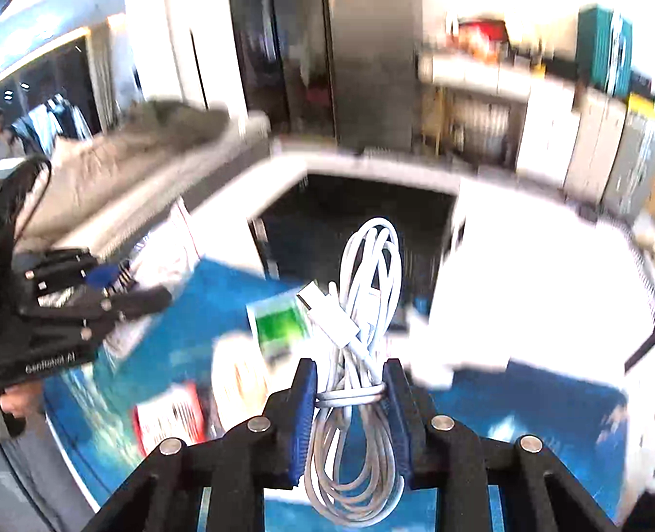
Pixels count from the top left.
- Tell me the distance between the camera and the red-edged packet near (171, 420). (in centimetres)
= 16.1
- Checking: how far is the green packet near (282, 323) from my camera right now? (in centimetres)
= 21.0
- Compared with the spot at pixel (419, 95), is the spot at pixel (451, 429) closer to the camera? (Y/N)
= Y
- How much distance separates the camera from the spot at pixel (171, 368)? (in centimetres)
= 19.1
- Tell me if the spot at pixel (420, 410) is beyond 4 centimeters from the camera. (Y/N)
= Y
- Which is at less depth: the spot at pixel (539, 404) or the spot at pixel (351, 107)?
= spot at pixel (539, 404)
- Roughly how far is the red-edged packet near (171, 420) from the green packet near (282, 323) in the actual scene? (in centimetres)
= 10.8
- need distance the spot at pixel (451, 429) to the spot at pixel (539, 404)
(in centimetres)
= 12.9
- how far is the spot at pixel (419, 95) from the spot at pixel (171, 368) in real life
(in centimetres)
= 188.7
